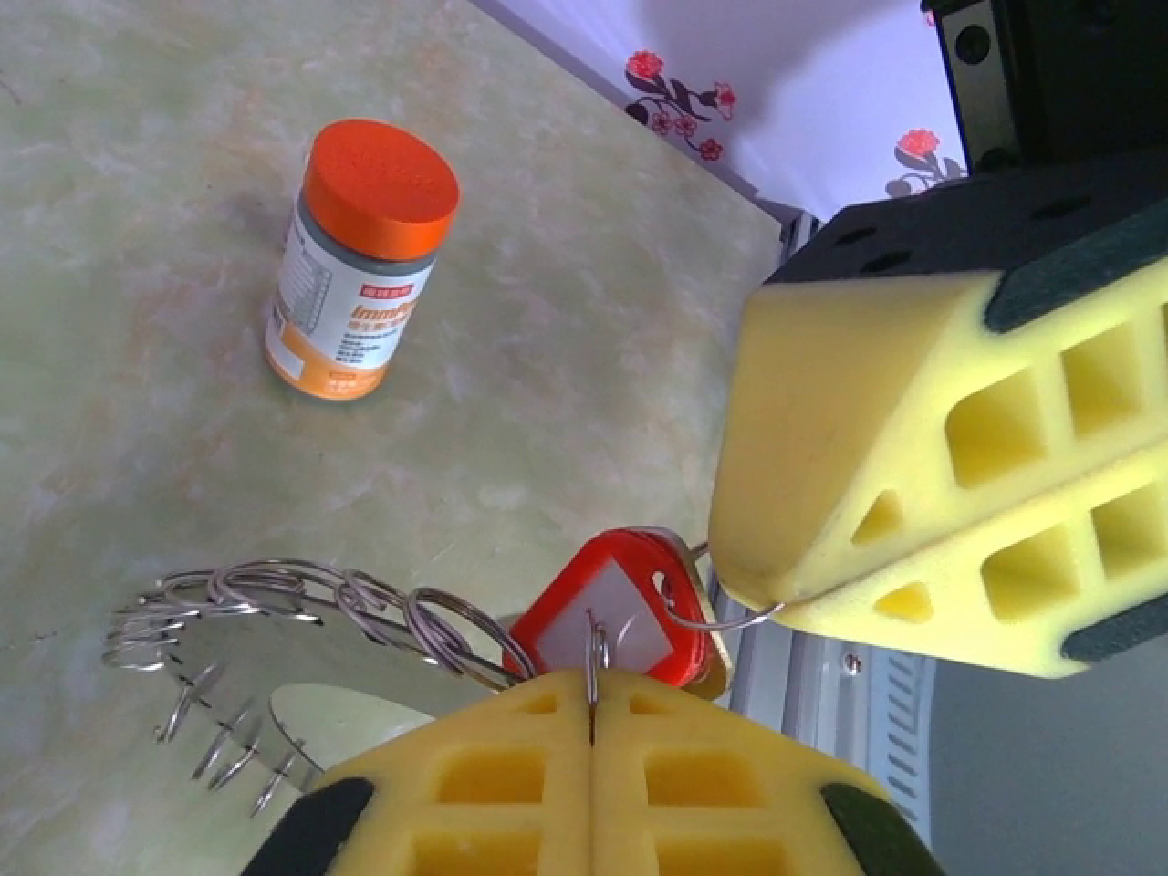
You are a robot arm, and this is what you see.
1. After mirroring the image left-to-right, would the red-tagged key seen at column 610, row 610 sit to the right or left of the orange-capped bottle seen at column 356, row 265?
left
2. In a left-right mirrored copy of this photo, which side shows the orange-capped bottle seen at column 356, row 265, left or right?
right
